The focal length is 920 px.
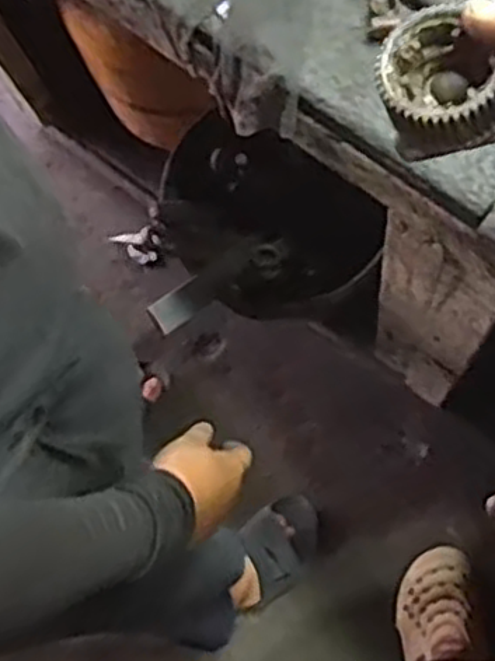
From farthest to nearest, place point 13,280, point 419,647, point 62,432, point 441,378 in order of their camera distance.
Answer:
1. point 419,647
2. point 441,378
3. point 62,432
4. point 13,280

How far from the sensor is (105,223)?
168.8 cm

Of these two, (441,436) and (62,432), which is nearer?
(62,432)

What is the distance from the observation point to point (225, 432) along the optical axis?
1.511 meters

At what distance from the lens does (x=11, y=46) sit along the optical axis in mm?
1382

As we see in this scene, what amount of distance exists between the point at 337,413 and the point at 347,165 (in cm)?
74.1

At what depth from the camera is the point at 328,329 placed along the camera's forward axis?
1.486 meters

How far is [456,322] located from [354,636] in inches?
26.25

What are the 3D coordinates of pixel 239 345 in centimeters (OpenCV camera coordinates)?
(-1.1, 2.2, 149.8)

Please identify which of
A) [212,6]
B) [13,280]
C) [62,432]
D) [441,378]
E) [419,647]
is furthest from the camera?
[419,647]

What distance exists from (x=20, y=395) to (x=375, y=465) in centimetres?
94.7

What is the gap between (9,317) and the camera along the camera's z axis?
597 millimetres

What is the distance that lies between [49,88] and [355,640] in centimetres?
98.0

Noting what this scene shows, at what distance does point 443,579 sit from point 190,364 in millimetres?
527

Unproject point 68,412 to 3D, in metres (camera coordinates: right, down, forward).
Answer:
(-0.132, 0.060, 0.718)

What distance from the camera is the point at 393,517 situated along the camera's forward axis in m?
1.480

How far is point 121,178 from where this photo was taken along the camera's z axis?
5.291ft

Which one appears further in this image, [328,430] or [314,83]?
[328,430]

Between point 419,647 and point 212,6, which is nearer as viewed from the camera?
point 212,6

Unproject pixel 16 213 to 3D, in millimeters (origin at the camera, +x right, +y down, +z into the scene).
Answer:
(-143, -74, 594)

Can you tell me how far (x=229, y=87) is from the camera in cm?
81.3

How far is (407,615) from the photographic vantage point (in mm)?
1397

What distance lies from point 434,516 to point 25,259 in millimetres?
1024
